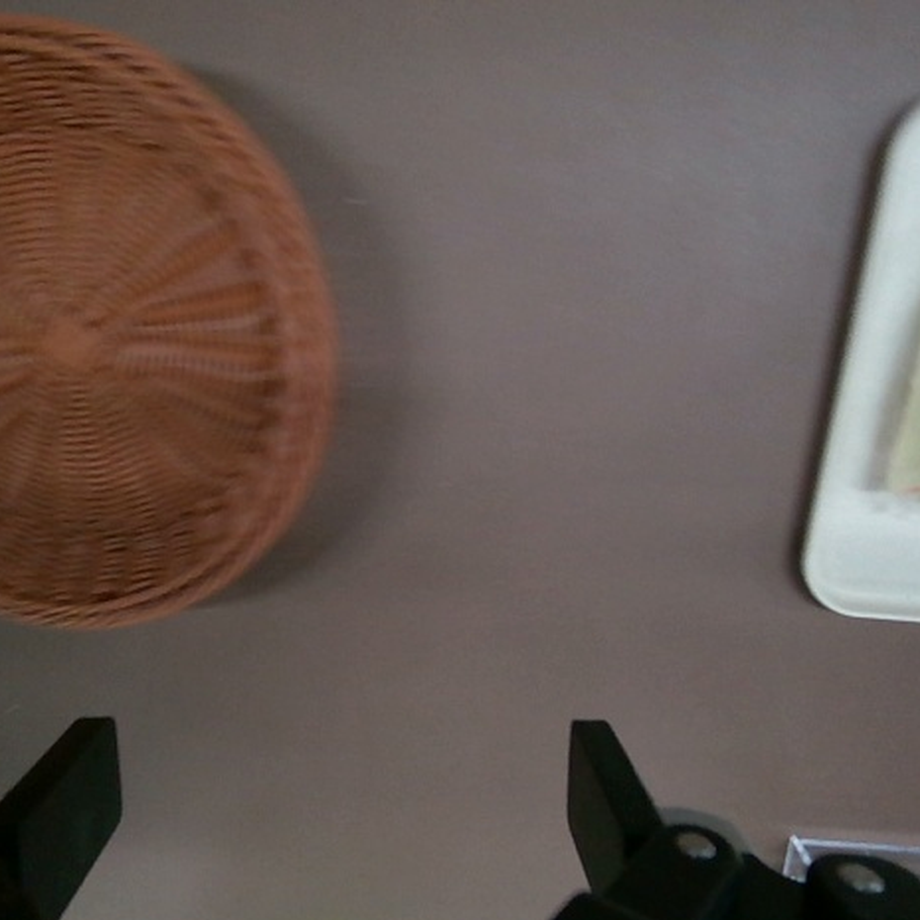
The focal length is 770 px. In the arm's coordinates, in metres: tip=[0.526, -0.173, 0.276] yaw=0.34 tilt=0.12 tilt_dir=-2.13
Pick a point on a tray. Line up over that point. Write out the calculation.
Tray: at (917, 535)
Where the gripper would land: (428, 462)
Gap right in the picture ≈ 0.263 m
Gap up in the picture ≈ -0.039 m
Picture right, in the arm's axes = (cos(yaw), sin(yaw)) = (cos(0.34), sin(0.34)) = (0.943, 0.333)
Picture up, in the arm's axes = (-sin(yaw), cos(yaw)) = (-0.333, 0.943)
Move = gap right · picture right + gap up · picture up = 0.263 · (0.943, 0.333) + (-0.039) · (-0.333, 0.943) = (0.261, 0.051) m
Goal = tip + move = (0.526, -0.173) + (0.261, 0.051) = (0.787, -0.122) m
Length of the move = √(0.261² + 0.051²) = 0.266 m
Lined up to begin with (within 0.02 m)? 0.266 ≥ 0.02, so no
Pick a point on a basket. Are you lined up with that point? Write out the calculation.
Basket: at (46, 319)
Where the gripper would land: (428, 462)
Gap right in the picture ≈ -0.204 m
Gap up in the picture ≈ 0.081 m
Picture right, in the arm's axes = (cos(yaw), sin(yaw)) = (cos(0.34), sin(0.34)) = (0.943, 0.333)
Picture up, in the arm's axes = (-sin(yaw), cos(yaw)) = (-0.333, 0.943)
Move = gap right · picture right + gap up · picture up = -0.204 · (0.943, 0.333) + 0.081 · (-0.333, 0.943) = (-0.219, 0.008) m
Goal = tip + move = (0.526, -0.173) + (-0.219, 0.008) = (0.307, -0.165) m
Length of the move = √((-0.219)² + 0.008²) = 0.219 m
Lined up (within 0.02 m)? 0.219 ≥ 0.02, so no
